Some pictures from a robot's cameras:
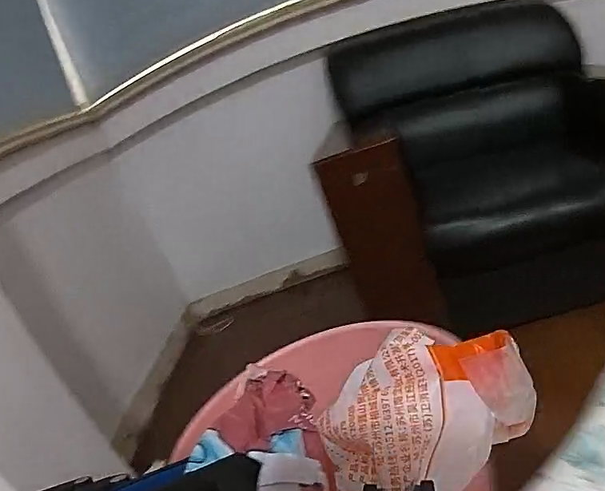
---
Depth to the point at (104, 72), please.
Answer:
1.71 meters
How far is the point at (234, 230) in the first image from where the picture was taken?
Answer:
1.91 meters
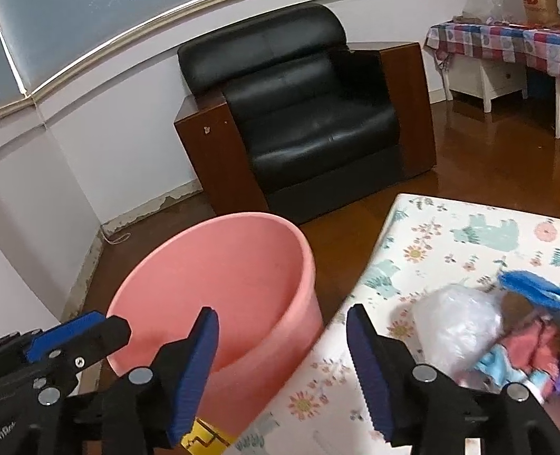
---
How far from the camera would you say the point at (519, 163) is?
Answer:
1.11 meters
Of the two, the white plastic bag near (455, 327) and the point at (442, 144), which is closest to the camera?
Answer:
the white plastic bag near (455, 327)
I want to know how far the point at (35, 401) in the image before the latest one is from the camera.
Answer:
0.87 meters
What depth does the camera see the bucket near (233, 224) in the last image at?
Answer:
0.38 meters
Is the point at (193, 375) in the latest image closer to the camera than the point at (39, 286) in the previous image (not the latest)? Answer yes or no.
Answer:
yes
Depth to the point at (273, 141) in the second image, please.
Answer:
1.09 meters
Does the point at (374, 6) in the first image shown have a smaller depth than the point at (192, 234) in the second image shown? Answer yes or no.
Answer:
no
